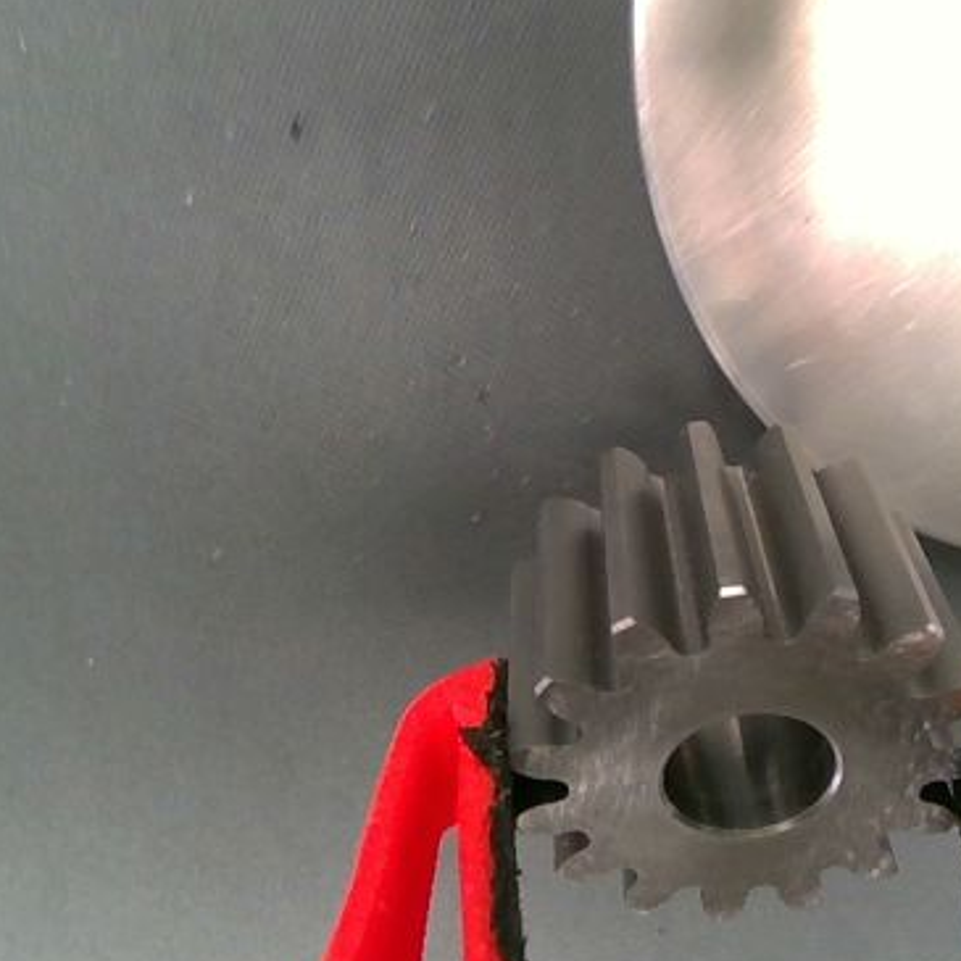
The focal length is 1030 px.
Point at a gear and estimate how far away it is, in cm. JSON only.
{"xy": [749, 685], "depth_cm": 8.2}
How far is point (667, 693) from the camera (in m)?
0.08
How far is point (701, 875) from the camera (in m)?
0.09
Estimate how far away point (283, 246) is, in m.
0.12
